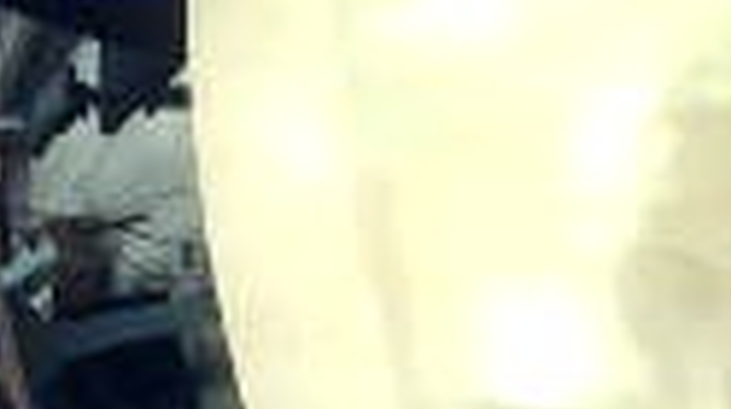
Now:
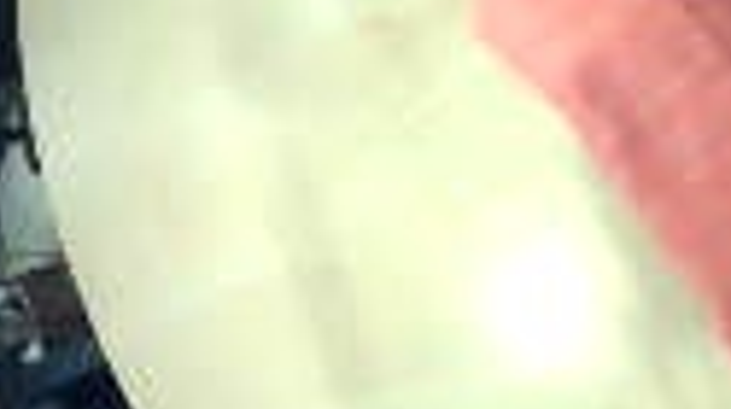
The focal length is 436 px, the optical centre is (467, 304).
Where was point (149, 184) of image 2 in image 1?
[393, 274]
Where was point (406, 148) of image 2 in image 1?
[689, 353]
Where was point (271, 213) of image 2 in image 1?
[547, 354]
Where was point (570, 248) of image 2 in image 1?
out of view
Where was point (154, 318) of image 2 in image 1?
[346, 383]
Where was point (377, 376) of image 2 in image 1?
out of view
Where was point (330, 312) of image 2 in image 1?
out of view
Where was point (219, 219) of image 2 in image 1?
[481, 337]
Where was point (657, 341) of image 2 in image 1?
out of view
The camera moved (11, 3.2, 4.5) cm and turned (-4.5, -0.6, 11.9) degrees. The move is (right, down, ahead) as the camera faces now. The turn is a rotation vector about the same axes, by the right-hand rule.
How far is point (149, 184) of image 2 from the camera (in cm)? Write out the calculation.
In image 1: (393, 274)
Lens distortion: too large to triangulate
Depth: about 17.3 cm
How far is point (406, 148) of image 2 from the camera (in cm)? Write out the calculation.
In image 1: (689, 353)
Lens distortion: too large to triangulate
Depth: about 11.9 cm
